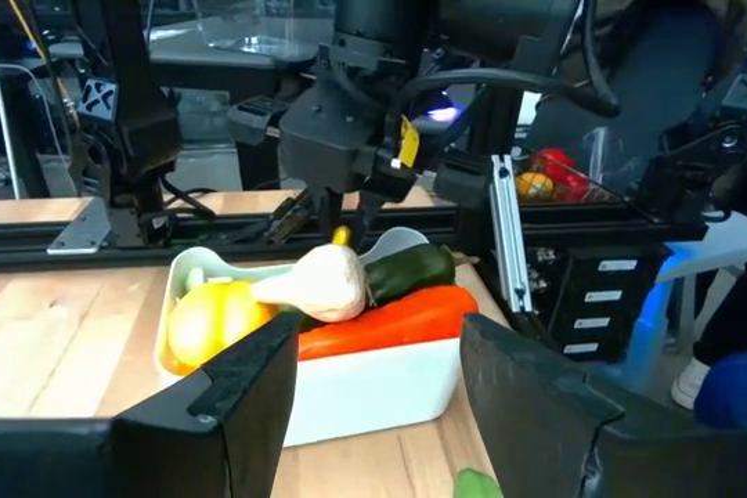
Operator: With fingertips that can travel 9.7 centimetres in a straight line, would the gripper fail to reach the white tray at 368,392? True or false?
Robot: True.
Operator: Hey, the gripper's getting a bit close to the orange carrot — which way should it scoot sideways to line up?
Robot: Right.
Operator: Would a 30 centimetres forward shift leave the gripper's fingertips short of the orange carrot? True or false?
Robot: False.
